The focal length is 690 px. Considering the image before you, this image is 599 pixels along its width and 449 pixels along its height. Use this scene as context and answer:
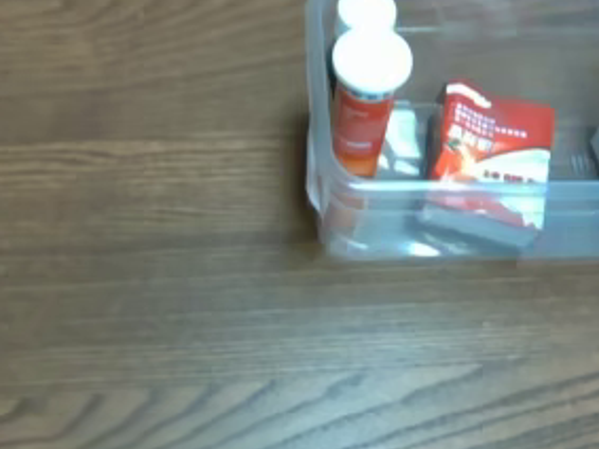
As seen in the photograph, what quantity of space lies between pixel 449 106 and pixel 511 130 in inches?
1.55

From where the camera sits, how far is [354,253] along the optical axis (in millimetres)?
396

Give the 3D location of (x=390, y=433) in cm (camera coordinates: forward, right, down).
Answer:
(36.3, 4.8, 11.1)

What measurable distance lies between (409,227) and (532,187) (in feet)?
0.217

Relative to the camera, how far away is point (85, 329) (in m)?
0.376

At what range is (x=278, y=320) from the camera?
38.7cm

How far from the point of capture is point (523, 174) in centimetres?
40.2

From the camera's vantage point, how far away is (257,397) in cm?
36.6

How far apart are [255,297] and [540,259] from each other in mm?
175

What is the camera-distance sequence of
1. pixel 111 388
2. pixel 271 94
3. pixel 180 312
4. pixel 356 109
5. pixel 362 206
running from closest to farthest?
pixel 356 109 → pixel 362 206 → pixel 111 388 → pixel 180 312 → pixel 271 94

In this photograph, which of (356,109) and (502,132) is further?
(502,132)

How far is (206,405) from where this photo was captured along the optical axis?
0.362m

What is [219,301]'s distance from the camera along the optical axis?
0.390 metres

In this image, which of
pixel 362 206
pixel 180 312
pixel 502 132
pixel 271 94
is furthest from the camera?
pixel 271 94

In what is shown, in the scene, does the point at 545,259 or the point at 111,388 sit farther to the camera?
the point at 545,259

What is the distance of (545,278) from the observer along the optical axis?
41.4 cm

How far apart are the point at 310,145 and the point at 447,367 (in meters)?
0.146

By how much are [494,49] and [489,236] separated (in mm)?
120

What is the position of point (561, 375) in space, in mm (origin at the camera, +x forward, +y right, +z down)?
(387, 148, 86)

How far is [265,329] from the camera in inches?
15.15

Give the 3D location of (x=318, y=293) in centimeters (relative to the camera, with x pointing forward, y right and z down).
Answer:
(39.8, 1.1, 4.0)

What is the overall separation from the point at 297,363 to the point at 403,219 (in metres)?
0.099
